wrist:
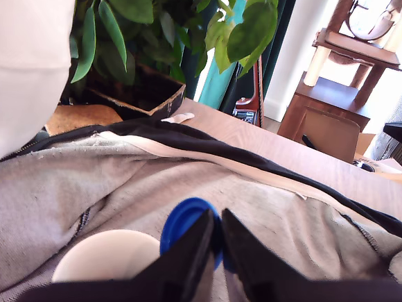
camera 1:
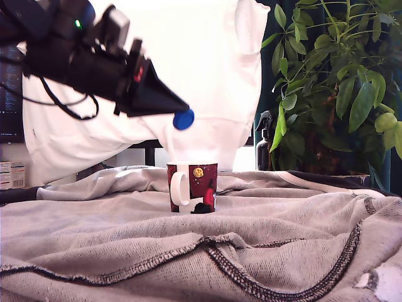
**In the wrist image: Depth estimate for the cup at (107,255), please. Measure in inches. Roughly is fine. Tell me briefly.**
Roughly 10 inches.

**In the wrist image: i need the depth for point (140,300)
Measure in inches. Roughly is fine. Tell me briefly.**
Somewhere near 2 inches.

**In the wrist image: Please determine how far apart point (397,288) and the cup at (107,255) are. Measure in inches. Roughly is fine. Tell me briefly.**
Close to 9 inches.

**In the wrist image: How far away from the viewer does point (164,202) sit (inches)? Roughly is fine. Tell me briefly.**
About 14 inches from the camera.

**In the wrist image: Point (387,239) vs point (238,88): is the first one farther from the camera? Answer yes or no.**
no

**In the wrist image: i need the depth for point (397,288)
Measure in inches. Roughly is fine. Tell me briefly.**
Maybe 2 inches.

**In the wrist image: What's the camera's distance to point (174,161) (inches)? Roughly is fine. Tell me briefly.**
Looks like 15 inches.

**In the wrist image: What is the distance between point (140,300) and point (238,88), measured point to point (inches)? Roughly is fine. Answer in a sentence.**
It comes to 47 inches.

